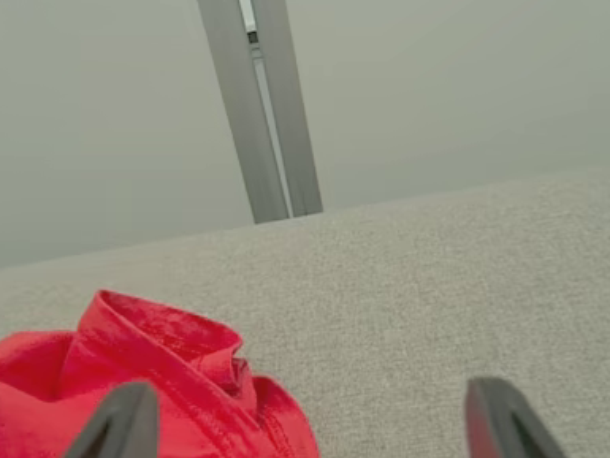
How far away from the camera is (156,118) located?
0.790m

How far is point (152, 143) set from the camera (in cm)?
79.9

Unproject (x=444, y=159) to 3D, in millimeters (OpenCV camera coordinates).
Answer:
(141, -68, 804)

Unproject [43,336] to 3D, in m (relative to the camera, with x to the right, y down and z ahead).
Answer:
(-0.104, 0.043, 0.308)

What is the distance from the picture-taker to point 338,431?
0.950 ft

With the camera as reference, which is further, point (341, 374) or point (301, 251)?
point (301, 251)

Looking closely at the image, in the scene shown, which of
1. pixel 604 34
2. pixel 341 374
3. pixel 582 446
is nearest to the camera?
pixel 582 446

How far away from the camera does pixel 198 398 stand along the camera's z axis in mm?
269

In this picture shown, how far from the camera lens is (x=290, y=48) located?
0.767 meters

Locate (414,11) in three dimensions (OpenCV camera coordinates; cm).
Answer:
(10.0, -19.5, 74.9)

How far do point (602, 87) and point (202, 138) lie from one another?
38.7 cm

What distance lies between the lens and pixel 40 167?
80.9 cm

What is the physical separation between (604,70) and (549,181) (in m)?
0.319

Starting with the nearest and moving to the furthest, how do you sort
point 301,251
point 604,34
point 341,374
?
point 341,374 → point 301,251 → point 604,34

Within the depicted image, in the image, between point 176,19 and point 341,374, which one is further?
point 176,19

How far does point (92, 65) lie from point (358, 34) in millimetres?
254

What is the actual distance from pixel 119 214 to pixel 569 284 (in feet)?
1.865

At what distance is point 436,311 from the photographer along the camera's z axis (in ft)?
1.166

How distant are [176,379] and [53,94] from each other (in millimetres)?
572

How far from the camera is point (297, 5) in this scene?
752 millimetres

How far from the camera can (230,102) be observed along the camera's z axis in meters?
0.785

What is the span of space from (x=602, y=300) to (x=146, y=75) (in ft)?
1.784

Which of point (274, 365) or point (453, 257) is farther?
point (453, 257)
